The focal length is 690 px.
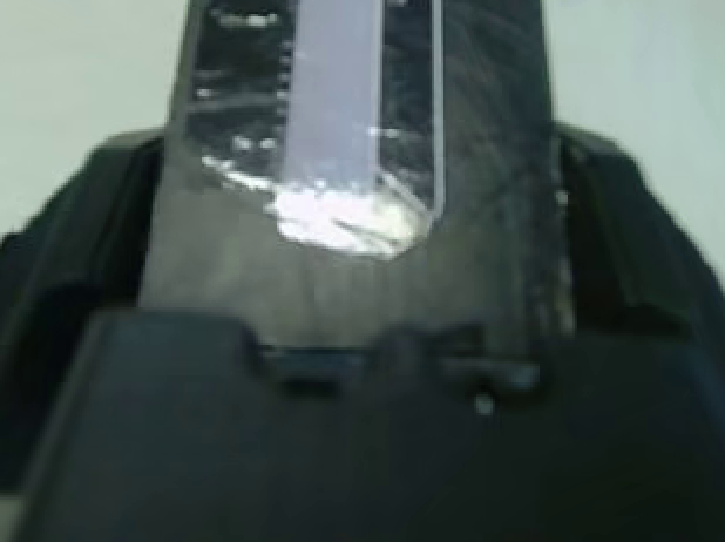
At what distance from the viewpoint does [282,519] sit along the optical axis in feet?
0.15

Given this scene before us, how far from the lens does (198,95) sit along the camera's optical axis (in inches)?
3.45

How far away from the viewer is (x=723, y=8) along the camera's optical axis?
26.6cm

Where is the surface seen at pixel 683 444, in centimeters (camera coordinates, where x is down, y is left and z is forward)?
(1.3, -2.4, 5.4)

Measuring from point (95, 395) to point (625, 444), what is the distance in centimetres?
3.9

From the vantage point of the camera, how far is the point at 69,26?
14.6 cm

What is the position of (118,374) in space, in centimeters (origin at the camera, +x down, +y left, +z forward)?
(0.8, 1.8, 5.3)

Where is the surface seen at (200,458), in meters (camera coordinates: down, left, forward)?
(0.013, 0.011, 0.049)

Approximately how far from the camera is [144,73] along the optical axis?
0.15 metres

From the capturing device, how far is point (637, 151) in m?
0.21

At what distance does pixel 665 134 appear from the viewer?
0.22 m

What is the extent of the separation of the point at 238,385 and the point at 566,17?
0.21 m

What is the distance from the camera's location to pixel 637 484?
51 mm

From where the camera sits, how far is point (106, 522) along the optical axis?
1.78 inches

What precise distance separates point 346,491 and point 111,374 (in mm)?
20
